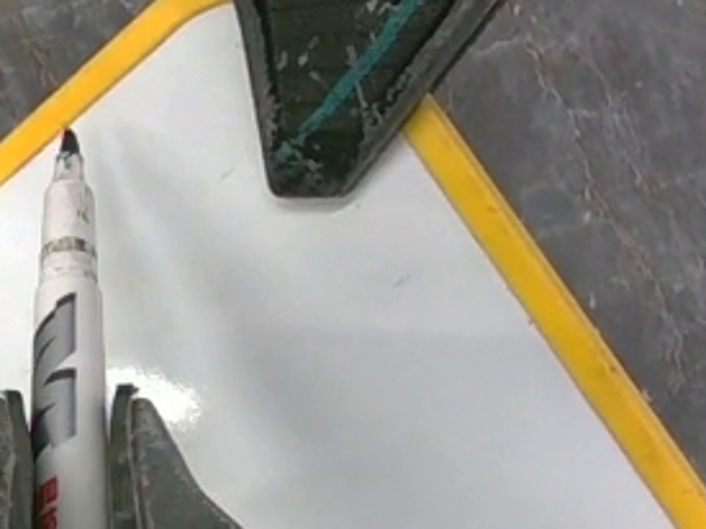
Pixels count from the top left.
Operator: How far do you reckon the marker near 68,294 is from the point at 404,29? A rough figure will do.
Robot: 2 in
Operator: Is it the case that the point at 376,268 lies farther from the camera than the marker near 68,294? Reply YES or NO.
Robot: YES
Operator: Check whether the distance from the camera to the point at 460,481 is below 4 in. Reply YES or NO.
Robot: NO
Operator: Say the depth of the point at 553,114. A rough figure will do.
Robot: 17 in
